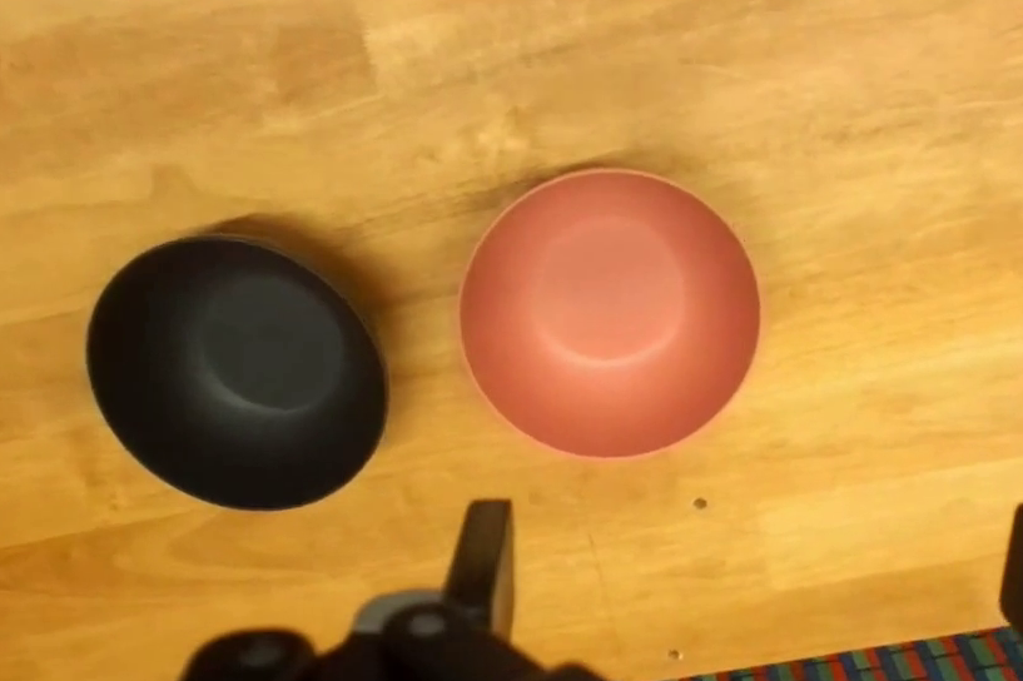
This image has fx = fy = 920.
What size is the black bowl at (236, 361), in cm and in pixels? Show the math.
Physical size: about 17.2 cm
Edges: (127, 265), (345, 483)
Apparent size = sqrt((345 - 127)^2 + (483 - 265)^2) = 308 px
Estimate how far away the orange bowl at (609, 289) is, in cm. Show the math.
Physical size: about 17.2 cm
Edges: (460, 313), (759, 313)
Apparent size = 759 - 460 = 299 px
Depth = focal length * physical size / apparent size = 920 * 17.2 / 299 = 52.9 cm
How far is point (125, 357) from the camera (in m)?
0.543
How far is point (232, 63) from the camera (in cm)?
51.4
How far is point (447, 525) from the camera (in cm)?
64.9
